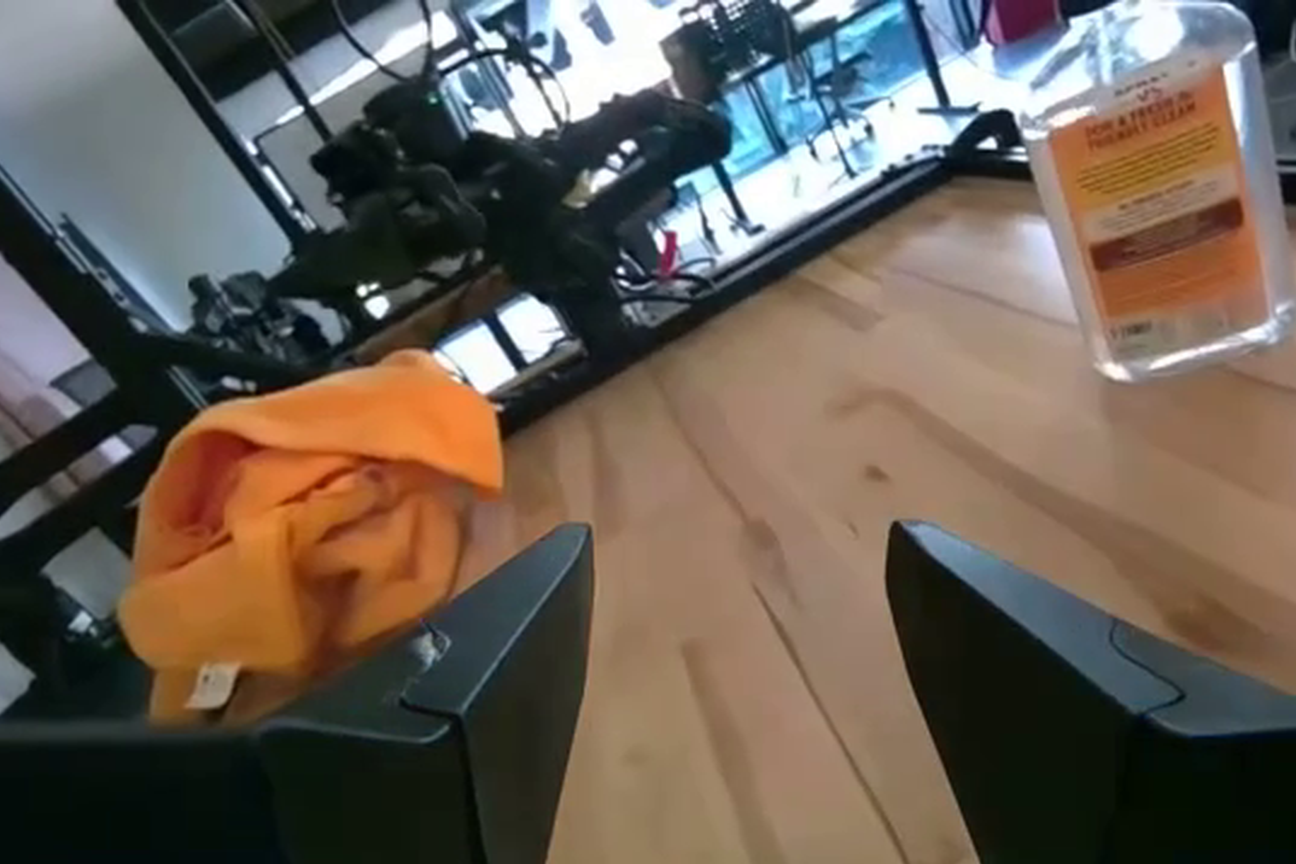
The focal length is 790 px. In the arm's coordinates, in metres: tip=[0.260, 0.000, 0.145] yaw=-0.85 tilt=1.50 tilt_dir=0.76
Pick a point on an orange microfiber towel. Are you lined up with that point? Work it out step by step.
Orange microfiber towel: at (295, 556)
Spot straight below the gripper: below the image
Gap right in the image ≈ -0.304 m
Gap up in the image ≈ 0.291 m
Image right, in the arm's axes = (cos(yaw), sin(yaw)) = (cos(-0.85), sin(-0.85)) = (0.660, -0.751)
Image up, in the arm's axes = (-sin(yaw), cos(yaw)) = (0.751, 0.660)
Move = gap right × image right + gap up × image up = -0.304 × (0.660, -0.751) + 0.291 × (0.751, 0.660) = (0.018, 0.420) m
New position = tip + move = (0.260, 0.000) + (0.018, 0.420) = (0.278, 0.420) m
Distance to move = √(0.018² + 0.420²) = 0.420 m
Lined up (within 0.02 m)? 0.420 ≥ 0.02, so no
